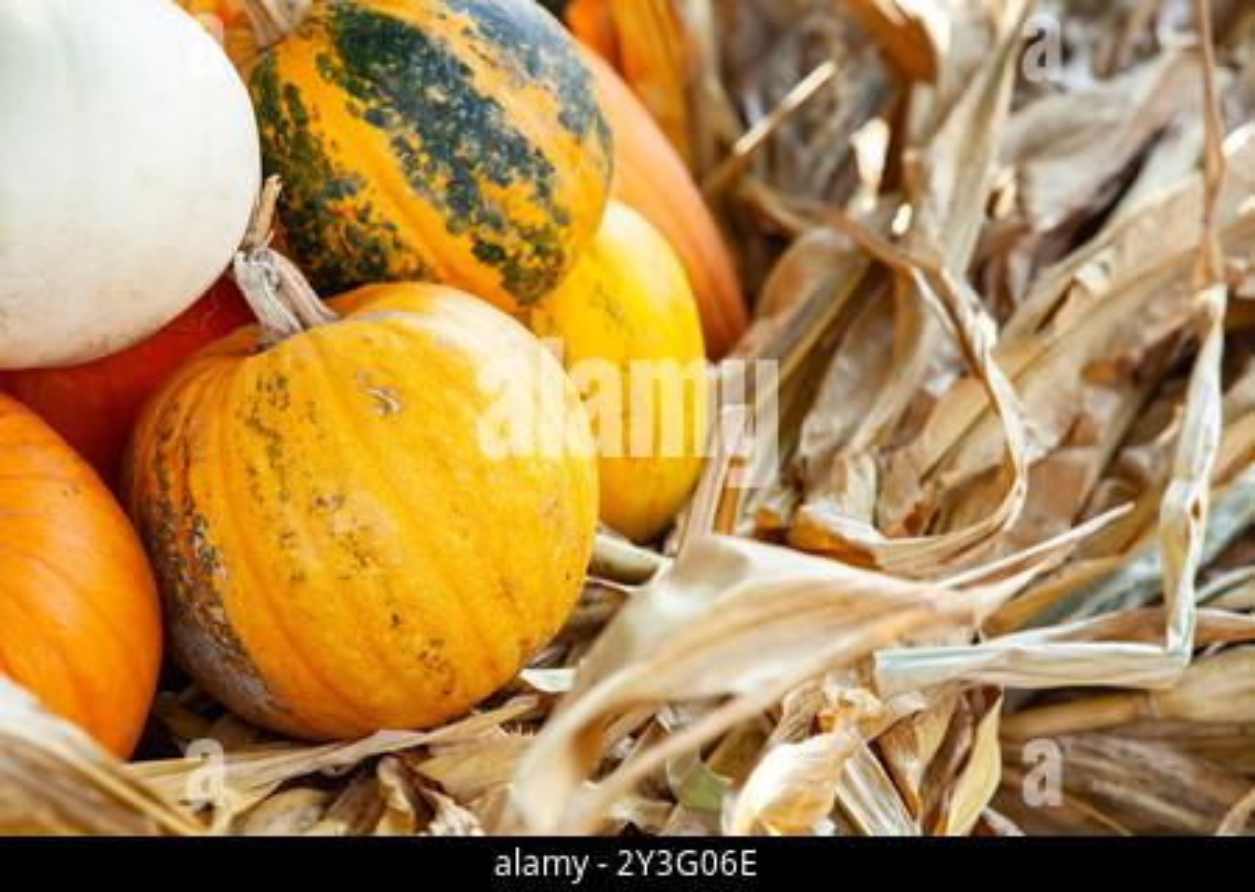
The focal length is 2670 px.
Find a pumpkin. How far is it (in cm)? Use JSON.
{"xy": [361, 505], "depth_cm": 98.6}
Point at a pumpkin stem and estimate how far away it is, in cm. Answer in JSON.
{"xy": [274, 277], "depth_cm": 101.4}
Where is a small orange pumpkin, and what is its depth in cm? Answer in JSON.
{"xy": [670, 207], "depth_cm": 132.6}
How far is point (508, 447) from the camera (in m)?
1.009
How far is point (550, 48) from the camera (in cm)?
110.4
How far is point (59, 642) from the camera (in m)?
0.976
